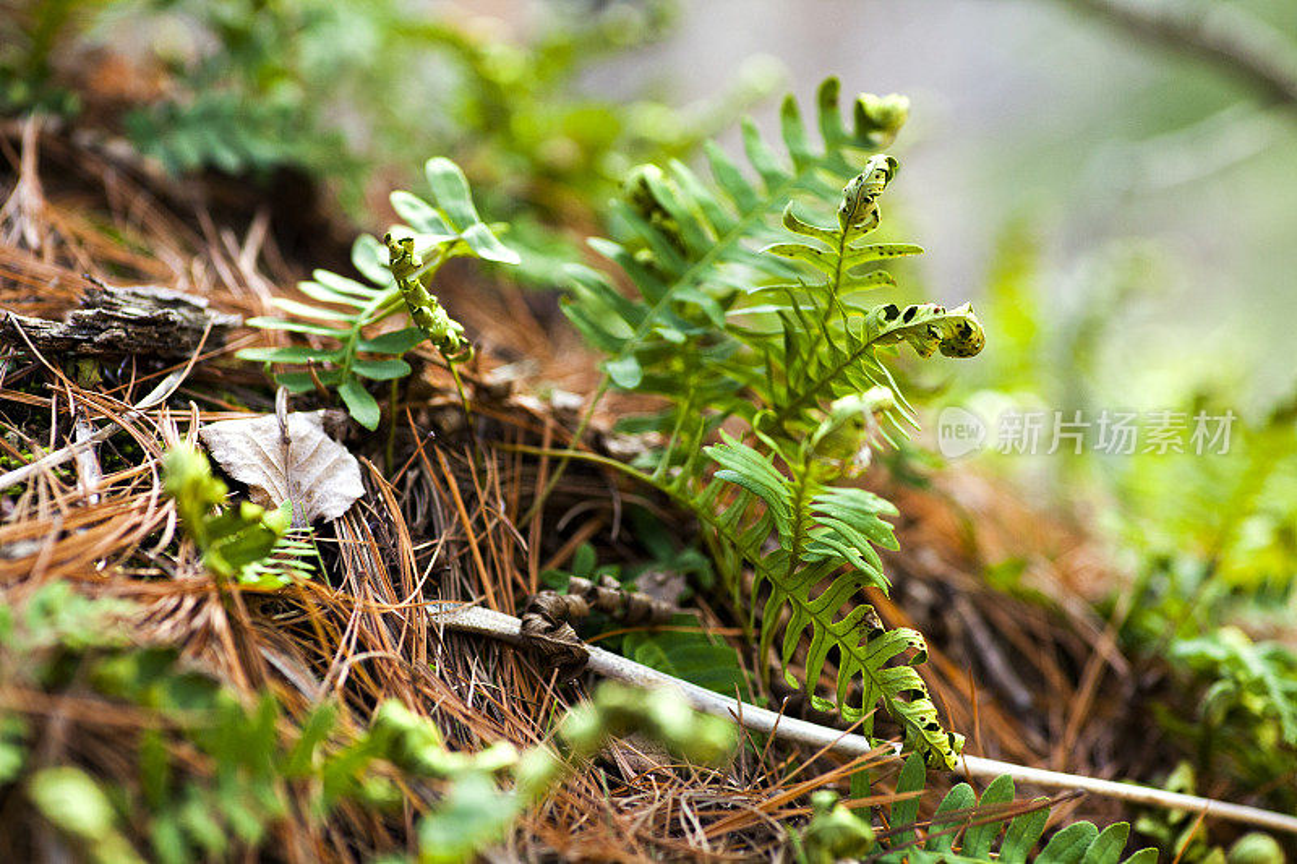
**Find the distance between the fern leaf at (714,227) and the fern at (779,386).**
roughly 0.051 metres

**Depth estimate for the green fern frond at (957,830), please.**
roughly 0.207 metres

